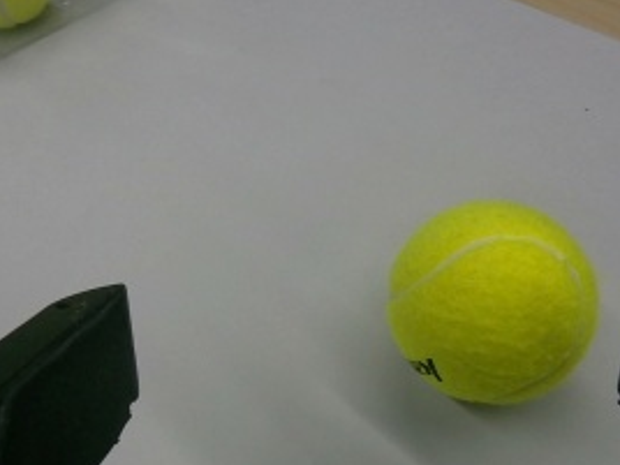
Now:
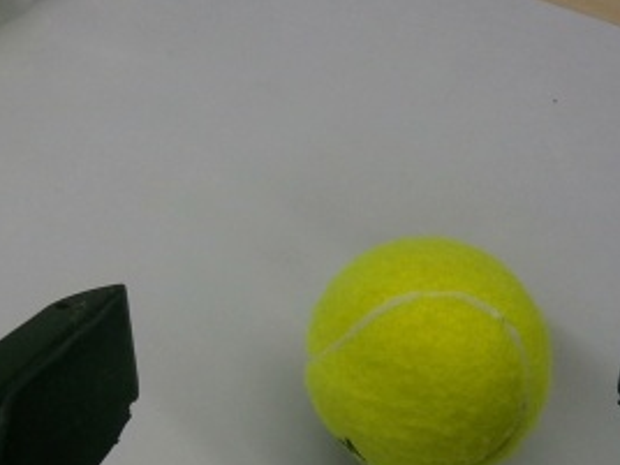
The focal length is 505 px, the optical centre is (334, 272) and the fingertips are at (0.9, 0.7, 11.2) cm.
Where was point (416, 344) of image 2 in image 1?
[498, 274]
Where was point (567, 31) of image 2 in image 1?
[598, 51]
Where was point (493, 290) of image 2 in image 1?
[557, 239]
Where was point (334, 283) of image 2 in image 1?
[419, 233]
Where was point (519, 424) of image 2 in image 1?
[575, 350]
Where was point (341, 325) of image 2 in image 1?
[430, 262]
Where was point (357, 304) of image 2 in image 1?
[446, 245]
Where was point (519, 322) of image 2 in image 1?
[578, 265]
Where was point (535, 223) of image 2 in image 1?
[571, 210]
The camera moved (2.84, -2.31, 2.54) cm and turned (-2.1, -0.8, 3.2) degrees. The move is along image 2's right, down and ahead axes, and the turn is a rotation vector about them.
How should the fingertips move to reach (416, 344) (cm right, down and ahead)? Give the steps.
In image 1: (498, 274)
Lens distortion: small
Without the rotation = (498, 274) rotated by (2.1, 0.8, -3.2) degrees = (505, 246)
Disparity in y = 246 − 344 = -98 px
Pixels from centre = 246 − 272 = -26 px
Depth = (focal length × move down − pixels from centre × move ahead) / disparity = (505 × (-2.31) − (-26) × 2.54) / (-98) = (-1166.55 − (-66.04)) / (-98) = -1100.51 / (-98) = 11.2 cm
Right of the camera = (x − centre x) × depth / focal length = (416 − 334) × 11.2 / 505 = 1.8 cm
Down from the camera = (y − centre y) × depth / focal length = (344 − 272) × 11.2 / 505 = 1.6 cm
From the fingertips = (right, down, depth) − fingertips = (1.8, 1.6, 11.2) − (0.9, 0.7, 11.2) = (0.9, 0.9, 0.0) cm
Would the fingertips close on that exact spot? yes
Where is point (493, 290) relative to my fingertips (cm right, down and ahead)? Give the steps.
In image 1: (557, 239)
Lens distortion: small
Without the rotation = (557, 239) rotated by (2.1, 0.8, -3.2) degrees = (564, 207)
Disparity in y = 207 − 290 = -83 px
Pixels from centre = 207 − 272 = -65 px
Depth = (focal length × move down − pixels from centre × move ahead) / disparity = (505 × (-2.31) − (-65) × 2.54) / (-83) = (-1166.55 − (-165.1)) / (-83) = -1001.45 / (-83) = 12.1 cm
Right of the camera = (x − centre x) × depth / focal length = (493 − 334) × 12.1 / 505 = 3.8 cm
Down from the camera = (y − centre y) × depth / focal length = (290 − 272) × 12.1 / 505 = 0.4 cm
From the fingertips = (right, down, depth) − fingertips = (3.8, 0.4, 12.1) − (0.9, 0.7, 11.2) = (2.9, -0.3, 0.9) cm
Would the fingertips close on that exact spot? maybe
